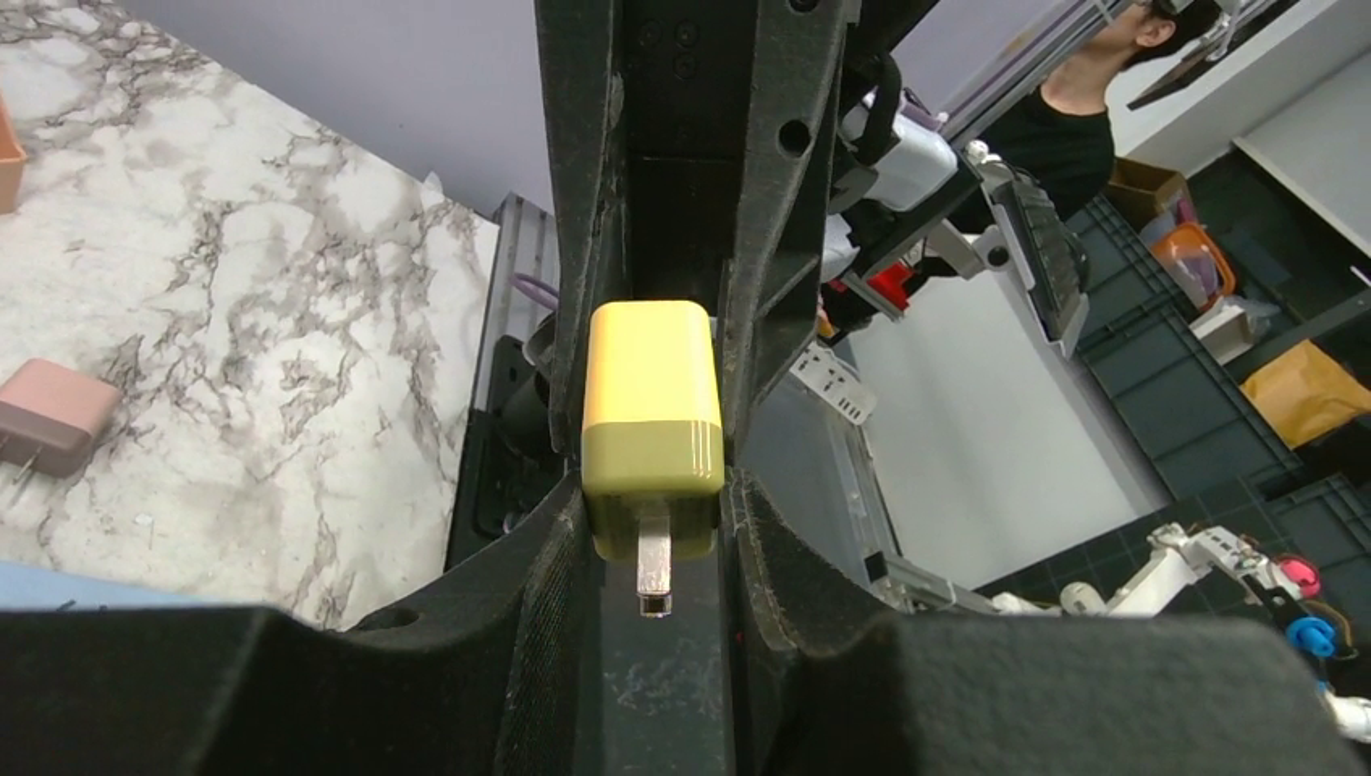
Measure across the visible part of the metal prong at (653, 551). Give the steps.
Actual span: about 1.8 cm
Endpoints: (653, 516), (653, 616)
Span in the image = 616 - 516 = 100 px
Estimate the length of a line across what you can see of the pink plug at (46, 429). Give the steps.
Actual span: about 5.0 cm
Endpoints: (33, 468), (69, 369)
Span in the image = sqrt((69 - 33)^2 + (468 - 369)^2) = 105 px
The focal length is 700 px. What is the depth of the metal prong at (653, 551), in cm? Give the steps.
Depth = focal length * actual span / span in the image = 700 * 1.8 / 100 = 12.6 cm
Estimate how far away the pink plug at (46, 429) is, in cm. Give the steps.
Depth = focal length * actual span / span in the image = 700 * 5.0 / 105 = 33.3 cm
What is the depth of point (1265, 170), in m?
2.38
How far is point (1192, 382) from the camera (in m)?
2.01
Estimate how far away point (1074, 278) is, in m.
0.73
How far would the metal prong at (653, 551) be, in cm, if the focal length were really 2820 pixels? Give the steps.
Depth = focal length * actual span / span in the image = 2820 * 1.8 / 100 = 50.8 cm
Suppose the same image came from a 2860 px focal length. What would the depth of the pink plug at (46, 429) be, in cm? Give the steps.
Depth = focal length * actual span / span in the image = 2860 * 5.0 / 105 = 136.2 cm
